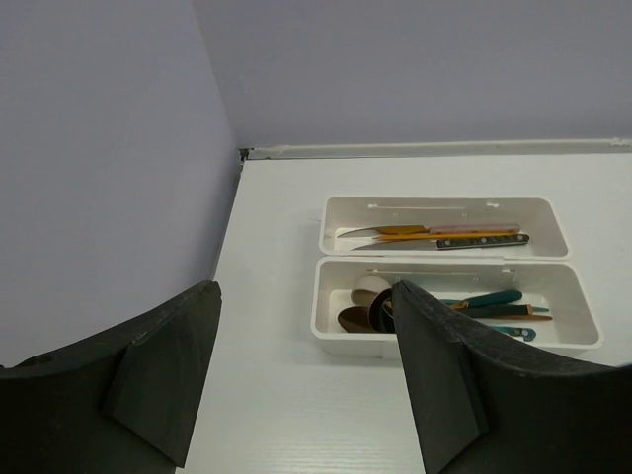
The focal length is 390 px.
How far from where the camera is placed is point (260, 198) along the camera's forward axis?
58.4 centimetres

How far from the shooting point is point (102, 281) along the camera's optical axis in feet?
1.11

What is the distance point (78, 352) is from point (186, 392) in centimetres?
4.1

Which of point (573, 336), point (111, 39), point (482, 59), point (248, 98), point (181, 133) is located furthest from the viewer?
point (248, 98)

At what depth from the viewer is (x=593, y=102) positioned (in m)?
0.58

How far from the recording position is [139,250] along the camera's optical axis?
0.39 meters

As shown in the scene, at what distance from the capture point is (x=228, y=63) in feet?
1.86

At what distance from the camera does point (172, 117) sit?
455 millimetres

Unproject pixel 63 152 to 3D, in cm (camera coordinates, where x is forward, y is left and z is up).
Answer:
(29.1, 19.4, 6.8)

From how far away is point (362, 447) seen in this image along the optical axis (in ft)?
1.20

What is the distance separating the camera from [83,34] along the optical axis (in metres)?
0.31

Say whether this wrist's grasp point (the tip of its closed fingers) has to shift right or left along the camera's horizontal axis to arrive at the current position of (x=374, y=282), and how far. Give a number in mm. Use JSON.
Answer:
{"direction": "right", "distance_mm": 67}

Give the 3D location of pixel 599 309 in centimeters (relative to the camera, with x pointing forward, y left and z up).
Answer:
(42.8, -31.5, -7.5)

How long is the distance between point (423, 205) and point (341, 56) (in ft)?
0.82

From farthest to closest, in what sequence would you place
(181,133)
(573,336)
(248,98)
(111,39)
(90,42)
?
(248,98)
(181,133)
(573,336)
(111,39)
(90,42)

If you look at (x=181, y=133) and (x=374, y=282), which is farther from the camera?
(x=181, y=133)

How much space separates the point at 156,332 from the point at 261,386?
34.2 centimetres

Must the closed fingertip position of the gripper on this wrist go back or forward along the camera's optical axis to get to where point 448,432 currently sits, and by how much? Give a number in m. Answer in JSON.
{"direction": "back", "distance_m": 0.062}

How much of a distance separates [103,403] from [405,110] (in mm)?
617

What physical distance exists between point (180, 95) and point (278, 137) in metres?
0.22

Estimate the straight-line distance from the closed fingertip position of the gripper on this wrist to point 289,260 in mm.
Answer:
360

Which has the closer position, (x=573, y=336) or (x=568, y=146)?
(x=573, y=336)

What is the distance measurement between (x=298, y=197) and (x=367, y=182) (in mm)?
108

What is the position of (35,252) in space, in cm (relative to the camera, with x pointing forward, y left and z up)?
(26.7, 19.9, -0.7)

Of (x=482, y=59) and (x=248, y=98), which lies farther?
(x=248, y=98)

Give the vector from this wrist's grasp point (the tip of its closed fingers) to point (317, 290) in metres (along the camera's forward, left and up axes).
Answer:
(0.256, -0.005, -0.034)

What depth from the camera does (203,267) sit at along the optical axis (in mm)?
553
